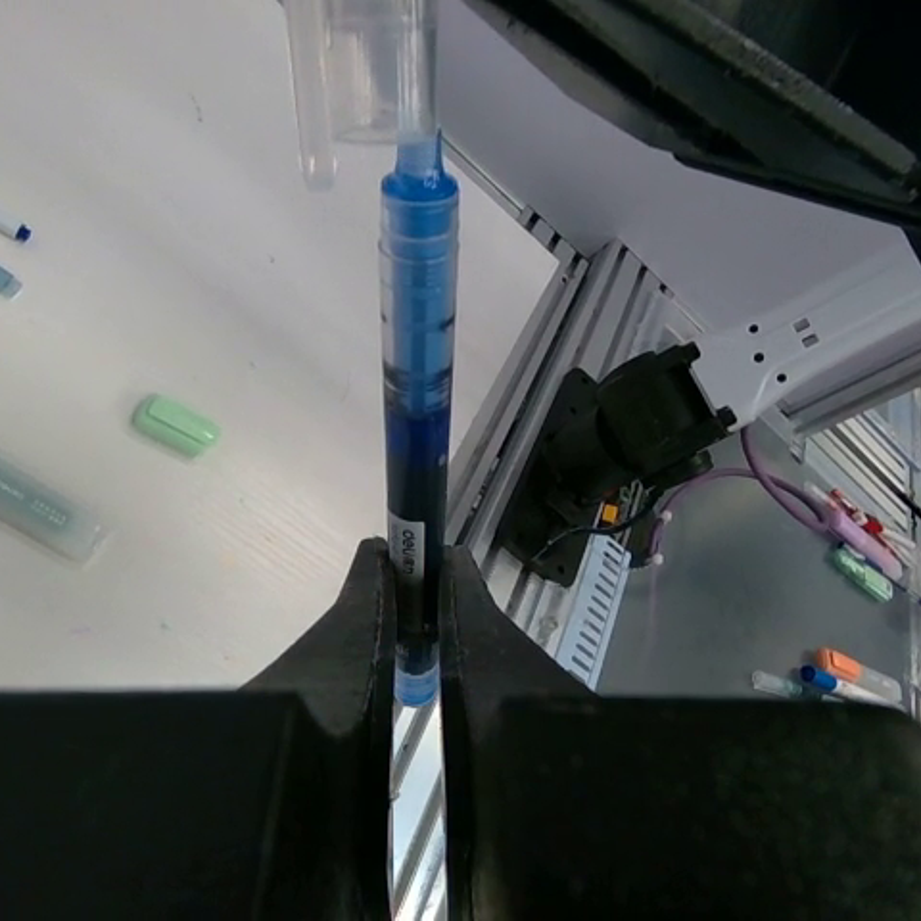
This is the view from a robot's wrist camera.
If a line-scan sensor read this frame column by column starting from the left edge, which would it capture first, the green cap at (175, 423) or the blue pen at (415, 384)?
A: the green cap B: the blue pen
A
To wedge a folded napkin into the gap between the green cap at (175, 423) and the blue pen at (415, 384), which side of the green cap at (175, 423) should it go against, from the camera's view: right or left?
A: left B: right
B
Which of the green pen at (2, 495) or the blue pen at (415, 384) could a straight wire from the camera reach using the shorter length?
A: the green pen B: the blue pen
B
